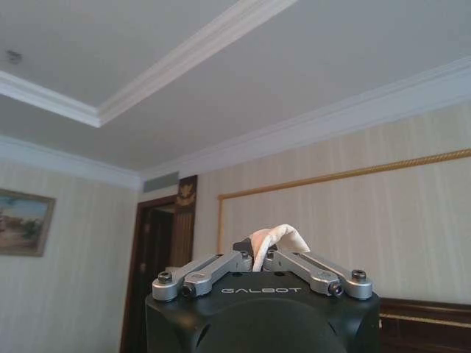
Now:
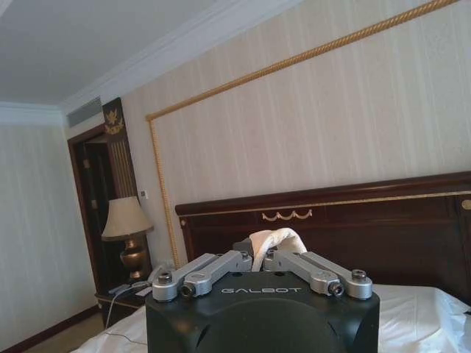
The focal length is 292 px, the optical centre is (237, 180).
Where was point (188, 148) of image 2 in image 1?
[253, 232]
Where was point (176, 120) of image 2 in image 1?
[246, 204]
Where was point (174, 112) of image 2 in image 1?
[247, 197]
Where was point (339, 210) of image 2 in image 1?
[415, 328]
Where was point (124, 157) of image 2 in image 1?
[187, 229]
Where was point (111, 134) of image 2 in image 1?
[181, 205]
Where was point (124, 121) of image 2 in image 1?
[196, 196]
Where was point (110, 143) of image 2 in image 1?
[177, 213]
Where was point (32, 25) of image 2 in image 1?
[155, 110]
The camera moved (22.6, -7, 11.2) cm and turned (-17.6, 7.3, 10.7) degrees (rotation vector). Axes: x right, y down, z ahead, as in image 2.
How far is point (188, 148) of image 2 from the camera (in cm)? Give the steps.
Match in image 1: (253, 232)
Lens distortion: small
Without the rotation = (253, 232) rotated by (17.6, -7.3, -10.7) degrees = (217, 142)
Parallax in x = 217 − 188 = 29 px
Pixels from centre = 217 − 237 = -20 px
Depth = (focal length × move right − pixels from centre × move ahead) ÷ parallax = (292 × 22.6 − (-20) × 11.2) ÷ 29 = (6599.2 − (-224)) ÷ 29 = 6823.2 ÷ 29 = 235.3 cm
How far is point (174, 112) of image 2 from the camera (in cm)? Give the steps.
Match in image 1: (247, 197)
Lens distortion: small
Without the rotation = (247, 197) rotated by (17.6, -7.3, -10.7) degrees = (204, 107)
Parallax in x = 204 − 174 = 30 px
Pixels from centre = 204 − 237 = -33 px
Depth = (focal length × move right − pixels from centre × move ahead) ÷ parallax = (292 × 22.6 − (-33) × 11.2) ÷ 30 = (6599.2 − (-369.6)) ÷ 30 = 6968.8 ÷ 30 = 232.3 cm
